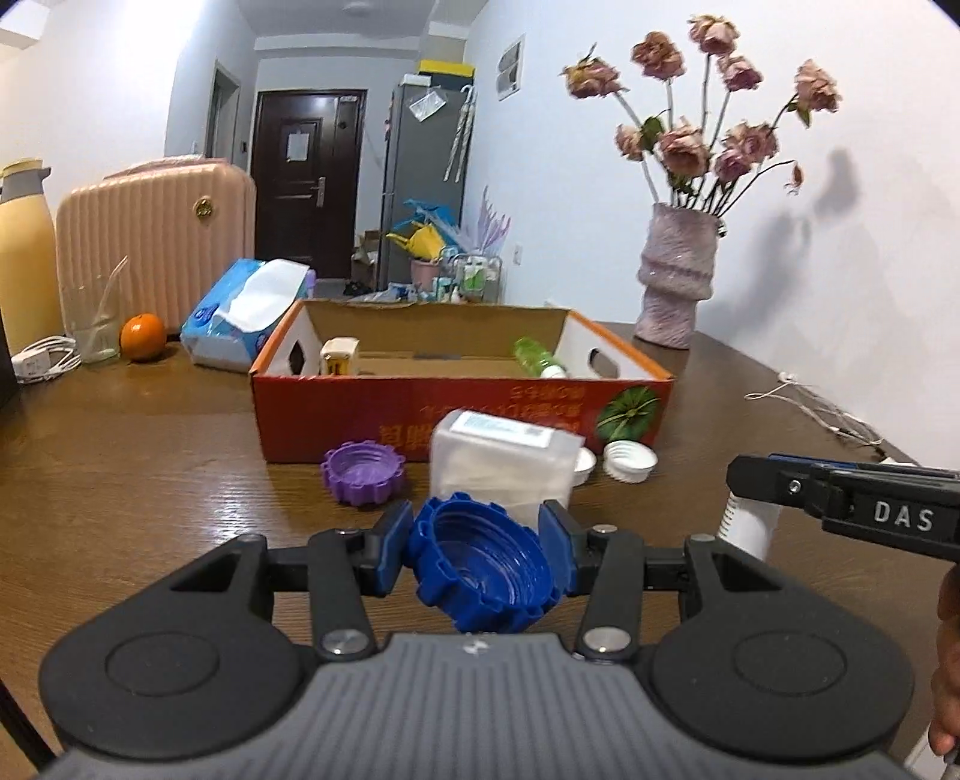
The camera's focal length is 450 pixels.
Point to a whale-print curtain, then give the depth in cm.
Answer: There isn't a whale-print curtain in this view.
Where in the image do you see a tissue pack, and how far from the camera (in cm)?
Answer: [246, 312], 42.8 centimetres
What's the range from the camera to the blue ridged lid? Reply in plain English.
Answer: Roughly 14.4 centimetres from the viewpoint.
Where in the image do you see an open red cardboard box, and how far from the camera (in cm)?
Answer: [330, 412], 29.4 centimetres
